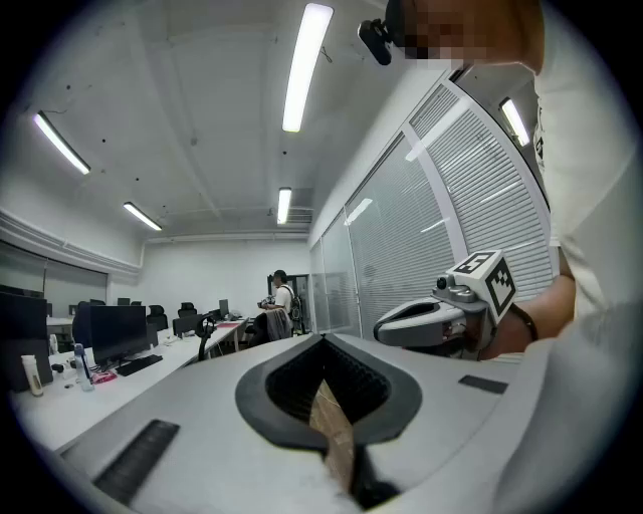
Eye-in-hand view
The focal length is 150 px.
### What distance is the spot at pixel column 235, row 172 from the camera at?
The spot at pixel column 235, row 172 has a depth from the camera of 264 cm.

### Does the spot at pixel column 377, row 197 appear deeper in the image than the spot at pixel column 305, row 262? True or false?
False

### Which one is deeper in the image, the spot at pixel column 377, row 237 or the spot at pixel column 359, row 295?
When the spot at pixel column 359, row 295 and the spot at pixel column 377, row 237 are compared by camera distance, the farther is the spot at pixel column 359, row 295.

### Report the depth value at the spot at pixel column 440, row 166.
In this image, the depth of the spot at pixel column 440, row 166 is roughly 74 cm.

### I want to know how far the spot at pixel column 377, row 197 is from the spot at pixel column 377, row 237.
The distance from the spot at pixel column 377, row 197 to the spot at pixel column 377, row 237 is 41 cm.

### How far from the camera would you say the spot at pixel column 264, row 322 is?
The camera is separated from the spot at pixel column 264, row 322 by 110 cm.

